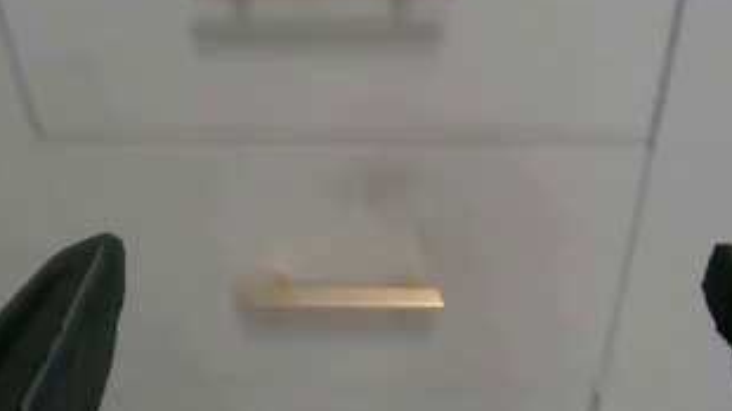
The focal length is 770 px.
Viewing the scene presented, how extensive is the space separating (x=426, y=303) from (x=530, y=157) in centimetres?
12.1

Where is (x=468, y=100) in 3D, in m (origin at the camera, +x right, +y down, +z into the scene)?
(0.058, -0.058, 0.443)

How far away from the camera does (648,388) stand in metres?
0.56

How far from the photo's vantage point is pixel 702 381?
21.79 inches

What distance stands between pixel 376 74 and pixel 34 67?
195 mm

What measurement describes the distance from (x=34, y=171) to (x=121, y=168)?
0.186ft

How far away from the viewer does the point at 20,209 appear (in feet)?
1.66

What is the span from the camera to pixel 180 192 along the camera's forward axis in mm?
488

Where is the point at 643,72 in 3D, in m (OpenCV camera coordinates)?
(0.150, -0.071, 0.427)

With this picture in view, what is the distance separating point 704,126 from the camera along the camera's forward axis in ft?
1.45

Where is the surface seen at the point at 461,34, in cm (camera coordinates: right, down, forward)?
(5.1, -9.0, 42.1)

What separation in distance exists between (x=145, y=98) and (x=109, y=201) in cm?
8.1

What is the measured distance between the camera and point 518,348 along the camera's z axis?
0.55m

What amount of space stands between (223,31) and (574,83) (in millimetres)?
194

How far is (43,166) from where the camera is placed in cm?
48.6

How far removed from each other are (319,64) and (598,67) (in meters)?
0.15

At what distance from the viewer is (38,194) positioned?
497 mm

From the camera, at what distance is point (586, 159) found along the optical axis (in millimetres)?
459
